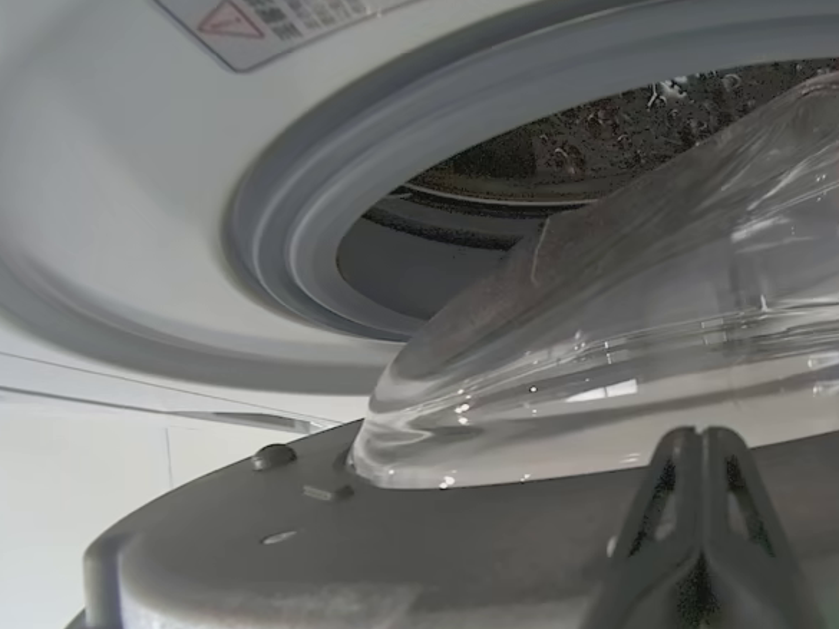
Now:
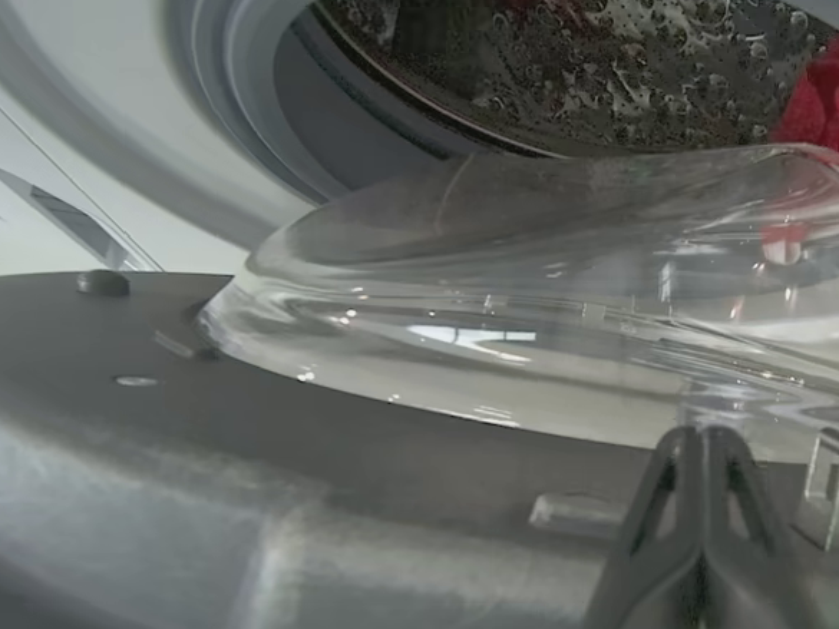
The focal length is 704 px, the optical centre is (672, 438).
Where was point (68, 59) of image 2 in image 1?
[168, 315]
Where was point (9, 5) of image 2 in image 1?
[106, 298]
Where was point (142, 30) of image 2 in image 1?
[212, 276]
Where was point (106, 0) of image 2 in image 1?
[175, 267]
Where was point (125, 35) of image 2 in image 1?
[201, 284]
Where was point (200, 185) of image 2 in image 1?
[311, 359]
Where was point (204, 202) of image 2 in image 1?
[320, 369]
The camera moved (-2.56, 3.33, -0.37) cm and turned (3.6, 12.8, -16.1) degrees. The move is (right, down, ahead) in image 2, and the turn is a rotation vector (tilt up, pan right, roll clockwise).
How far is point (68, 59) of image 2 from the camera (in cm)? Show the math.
Match in image 1: (168, 315)
Lens distortion: too large to triangulate
Depth ~ 21.6 cm
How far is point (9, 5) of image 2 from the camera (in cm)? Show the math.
Match in image 1: (106, 298)
Lens distortion: too large to triangulate
Depth ~ 19.0 cm
